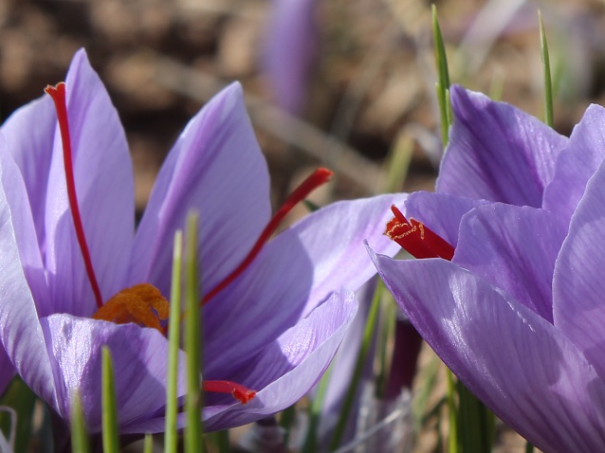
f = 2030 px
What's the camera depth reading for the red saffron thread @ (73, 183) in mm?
222 mm

